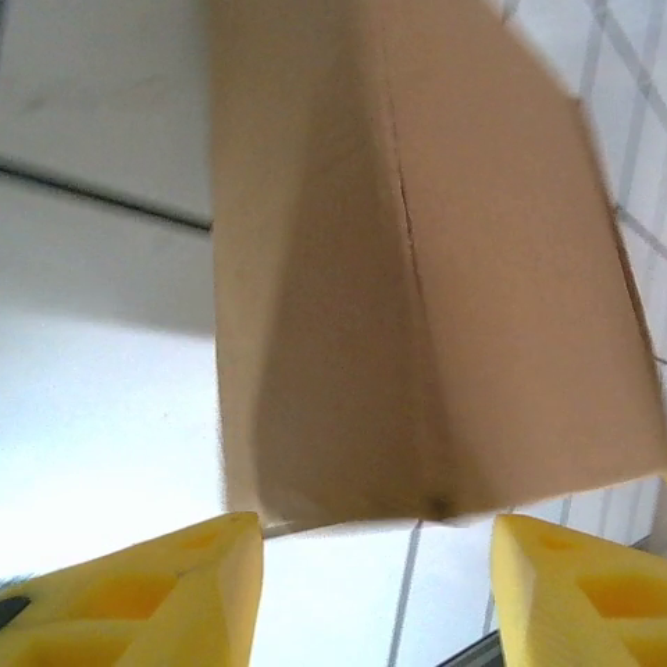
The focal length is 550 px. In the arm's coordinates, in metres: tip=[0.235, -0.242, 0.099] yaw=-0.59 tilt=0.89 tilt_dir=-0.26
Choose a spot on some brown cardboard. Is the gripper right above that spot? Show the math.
Brown cardboard: pixel (434, 355)
Where the gripper would land: (337, 519)
Error right in the image: about 0.014 m
Error up in the image: about 0.030 m
Image right, in the arm's axes = (cos(yaw), sin(yaw)) = (cos(-0.59), sin(-0.59)) = (0.831, -0.556)
Image up, in the arm's axes = (-sin(yaw), cos(yaw)) = (0.556, 0.831)
Move = error right * image right + error up * image up = 0.014 * (0.831, -0.556) + 0.030 * (0.556, 0.831) = (0.028, 0.017) m
New position = tip + move = (0.235, -0.242) + (0.028, 0.017) = (0.263, -0.225) m
Distance to move = sqrt(0.028^2 + 0.017^2) = 0.033 m
Lined up (within 0.02 m)? 0.033 >= 0.02, so no
